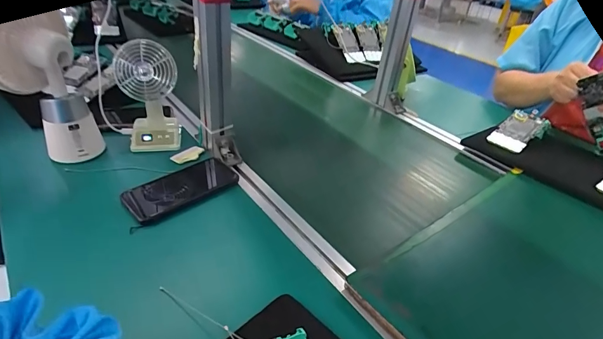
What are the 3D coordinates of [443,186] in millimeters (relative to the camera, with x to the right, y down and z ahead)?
(399, 47, 1020)

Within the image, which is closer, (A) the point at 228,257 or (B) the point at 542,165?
(A) the point at 228,257

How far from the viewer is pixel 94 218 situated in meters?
0.581

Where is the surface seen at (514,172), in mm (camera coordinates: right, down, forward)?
(394, 5, 671)

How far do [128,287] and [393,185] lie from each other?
0.717 metres

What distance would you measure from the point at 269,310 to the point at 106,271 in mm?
335

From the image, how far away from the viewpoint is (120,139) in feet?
2.120

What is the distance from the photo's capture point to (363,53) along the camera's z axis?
1.103m

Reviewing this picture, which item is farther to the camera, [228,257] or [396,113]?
[396,113]

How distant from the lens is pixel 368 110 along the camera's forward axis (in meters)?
0.933

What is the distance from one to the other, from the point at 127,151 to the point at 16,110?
25.7 cm

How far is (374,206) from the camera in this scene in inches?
43.27

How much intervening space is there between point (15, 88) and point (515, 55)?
110.6 cm

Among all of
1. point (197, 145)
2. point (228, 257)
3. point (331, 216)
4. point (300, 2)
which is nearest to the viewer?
point (228, 257)

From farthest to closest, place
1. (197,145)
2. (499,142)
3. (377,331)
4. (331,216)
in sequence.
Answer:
1. (331,216)
2. (499,142)
3. (197,145)
4. (377,331)

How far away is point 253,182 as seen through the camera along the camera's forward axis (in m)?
0.593

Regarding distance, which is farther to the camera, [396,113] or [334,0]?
[334,0]

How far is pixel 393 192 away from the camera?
1045mm

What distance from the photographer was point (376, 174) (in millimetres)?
1023

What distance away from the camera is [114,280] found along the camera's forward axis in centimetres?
58.5

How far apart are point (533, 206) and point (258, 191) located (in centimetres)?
44.1

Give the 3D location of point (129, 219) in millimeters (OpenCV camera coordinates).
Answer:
(-256, 75, 541)

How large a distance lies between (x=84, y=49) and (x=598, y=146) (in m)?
1.200
